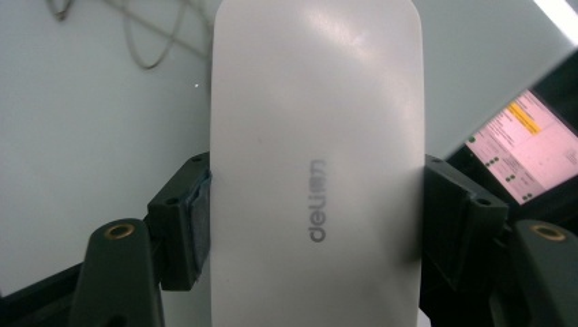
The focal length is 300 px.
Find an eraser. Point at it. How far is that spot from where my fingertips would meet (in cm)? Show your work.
Where the fingertips would meet: at (311, 180), depth ≈ 11.2 cm
Eraser: at (316, 157), depth ≈ 8.8 cm
Ahead = object depth − fingertip depth = 8.8 − 11.2 = -2.4 cm
Right of the fingertips ≈ 0.0 cm
Down from the fingertips ≈ -0.8 cm
Distance = √(ahead² + right² + down²) = √((-2.4)² + 0.0² + (-0.8)²) = 2.5 cm
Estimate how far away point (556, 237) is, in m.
0.063
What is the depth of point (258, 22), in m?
0.090
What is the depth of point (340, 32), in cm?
9.0
